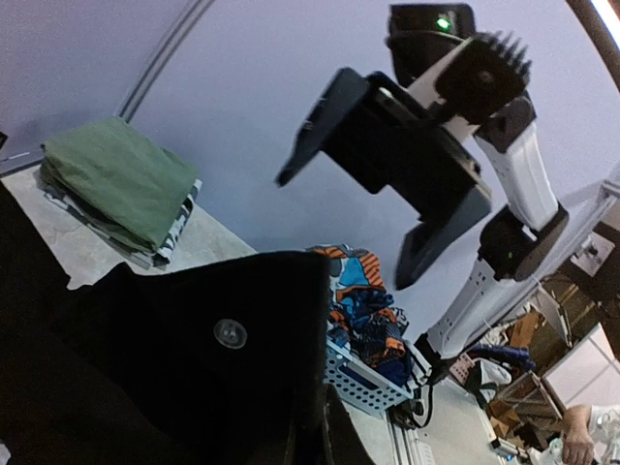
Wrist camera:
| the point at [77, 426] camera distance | 7.3 inches. |
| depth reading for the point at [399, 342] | 19.2 inches. |
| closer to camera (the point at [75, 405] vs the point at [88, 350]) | The point at [75, 405]. |
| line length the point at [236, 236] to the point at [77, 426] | 19.4 inches. |
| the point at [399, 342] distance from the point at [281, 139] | 17.2 inches. |
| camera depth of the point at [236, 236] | 25.8 inches. |
